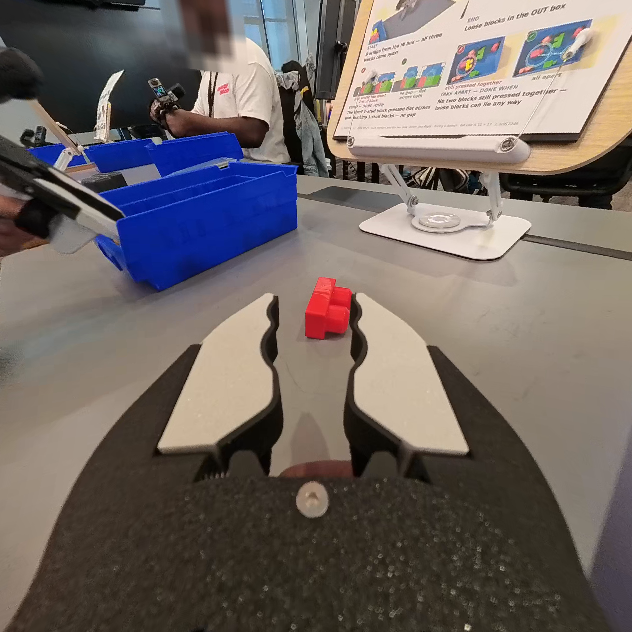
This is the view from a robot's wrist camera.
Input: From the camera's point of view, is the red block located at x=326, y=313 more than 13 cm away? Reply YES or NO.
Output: YES
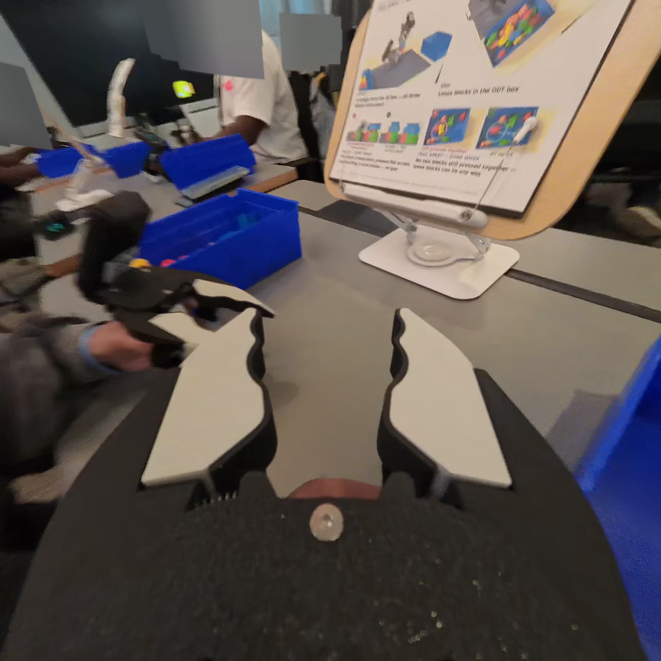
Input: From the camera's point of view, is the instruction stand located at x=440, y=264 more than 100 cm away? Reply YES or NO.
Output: NO
